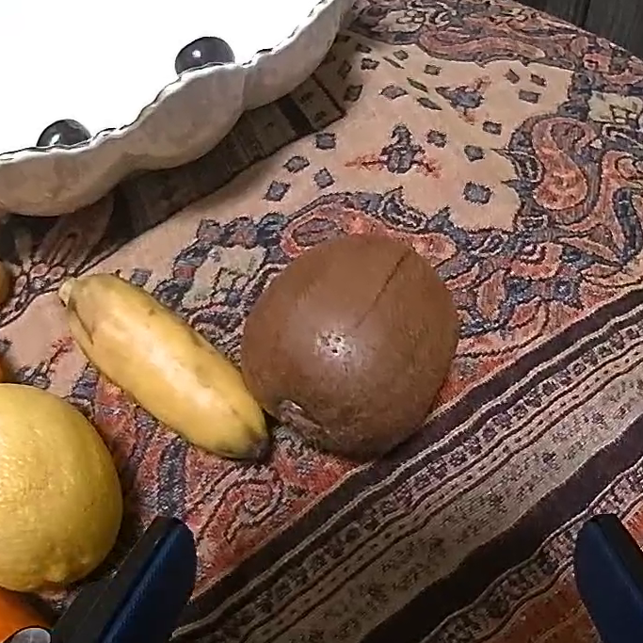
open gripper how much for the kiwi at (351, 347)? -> approximately 5.5 cm
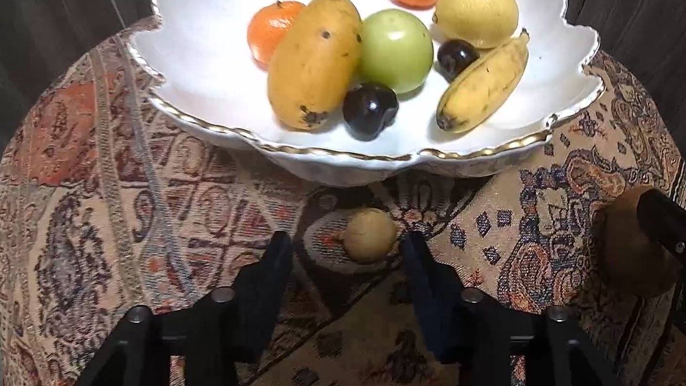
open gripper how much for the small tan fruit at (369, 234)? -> approximately 2.1 cm
